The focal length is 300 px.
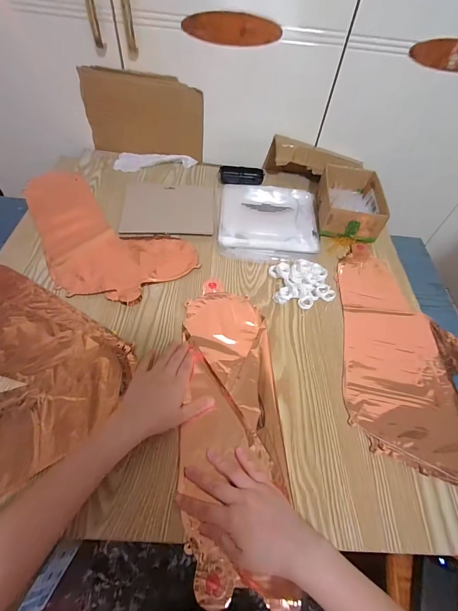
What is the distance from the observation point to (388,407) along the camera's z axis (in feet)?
1.47

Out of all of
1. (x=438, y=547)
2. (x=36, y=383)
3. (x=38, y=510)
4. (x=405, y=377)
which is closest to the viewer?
(x=38, y=510)

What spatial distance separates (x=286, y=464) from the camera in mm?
389

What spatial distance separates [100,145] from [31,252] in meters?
0.42

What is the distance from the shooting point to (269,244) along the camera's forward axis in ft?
2.15

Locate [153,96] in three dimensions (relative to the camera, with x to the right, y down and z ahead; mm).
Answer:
(-180, -499, 719)

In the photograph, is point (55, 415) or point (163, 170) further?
point (163, 170)

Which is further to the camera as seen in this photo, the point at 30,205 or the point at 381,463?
the point at 30,205

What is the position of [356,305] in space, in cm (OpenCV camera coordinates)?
(23.7, 0.0, 55.7)

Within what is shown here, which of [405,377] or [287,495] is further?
[405,377]

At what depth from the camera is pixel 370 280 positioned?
603mm

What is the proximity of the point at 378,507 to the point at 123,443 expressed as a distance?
32.5cm

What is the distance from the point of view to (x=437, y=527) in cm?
36.7

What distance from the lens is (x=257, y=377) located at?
0.46 m

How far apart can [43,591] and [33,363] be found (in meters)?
0.81

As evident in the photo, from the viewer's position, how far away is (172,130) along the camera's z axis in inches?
30.60

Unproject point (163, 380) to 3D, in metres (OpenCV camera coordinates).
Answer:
(-0.091, 0.104, 0.415)

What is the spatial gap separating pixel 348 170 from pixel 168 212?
0.45 meters

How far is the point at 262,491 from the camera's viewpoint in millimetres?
349

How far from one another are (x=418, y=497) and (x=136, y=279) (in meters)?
0.53

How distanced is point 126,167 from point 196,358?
57.4cm

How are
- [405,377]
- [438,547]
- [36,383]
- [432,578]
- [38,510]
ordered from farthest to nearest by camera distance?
1. [432,578]
2. [405,377]
3. [36,383]
4. [438,547]
5. [38,510]

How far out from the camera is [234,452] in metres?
0.39
